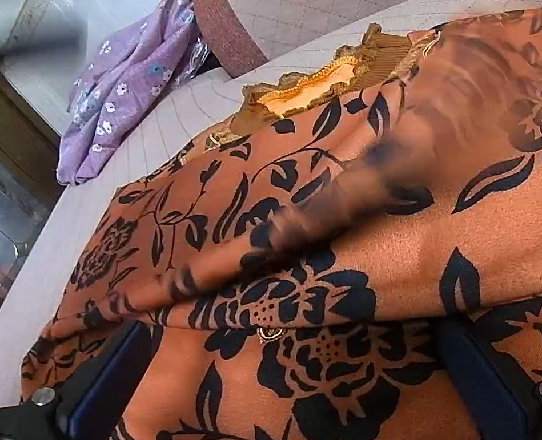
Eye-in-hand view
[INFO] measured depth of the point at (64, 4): 78.2 centimetres
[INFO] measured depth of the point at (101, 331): 20.9 centimetres
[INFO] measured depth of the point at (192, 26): 54.6 centimetres
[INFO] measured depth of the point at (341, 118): 18.3 centimetres
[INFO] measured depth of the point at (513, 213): 9.4 centimetres
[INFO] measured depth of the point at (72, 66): 96.3 centimetres
